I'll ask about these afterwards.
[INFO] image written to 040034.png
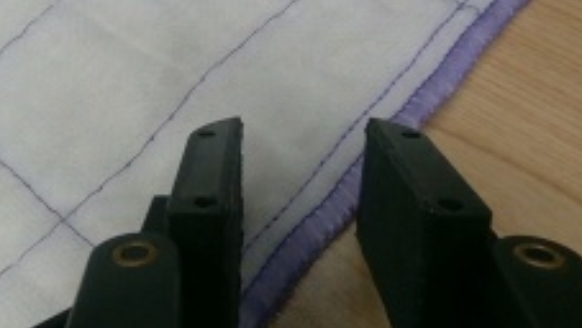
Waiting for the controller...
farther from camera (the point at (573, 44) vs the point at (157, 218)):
the point at (573, 44)
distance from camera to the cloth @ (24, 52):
5.1 inches
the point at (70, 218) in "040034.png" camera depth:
4.3 inches
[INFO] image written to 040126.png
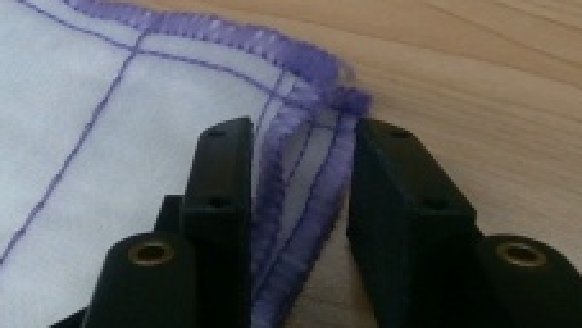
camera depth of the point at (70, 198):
3.8 inches
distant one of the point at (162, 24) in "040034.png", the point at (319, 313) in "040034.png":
the point at (162, 24) in "040034.png"
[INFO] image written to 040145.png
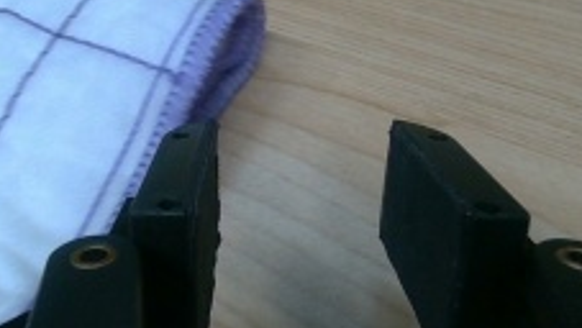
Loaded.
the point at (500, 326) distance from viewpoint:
3.1 inches
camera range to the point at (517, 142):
5.7 inches
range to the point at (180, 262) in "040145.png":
2.8 inches
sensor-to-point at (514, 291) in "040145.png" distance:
3.0 inches
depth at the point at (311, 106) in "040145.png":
6.1 inches
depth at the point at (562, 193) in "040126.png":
4.6 inches
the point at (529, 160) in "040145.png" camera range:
5.5 inches
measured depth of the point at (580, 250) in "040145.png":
2.9 inches
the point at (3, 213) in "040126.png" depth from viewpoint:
3.8 inches
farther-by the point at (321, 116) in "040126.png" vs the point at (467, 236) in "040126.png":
1.3 inches
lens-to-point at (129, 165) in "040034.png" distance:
4.6 inches
